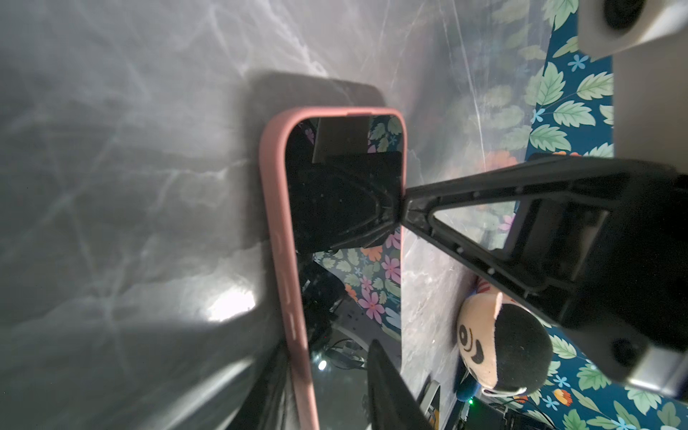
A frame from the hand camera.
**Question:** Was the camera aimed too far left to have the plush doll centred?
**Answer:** Yes.

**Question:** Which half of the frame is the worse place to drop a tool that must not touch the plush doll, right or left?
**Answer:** Right.

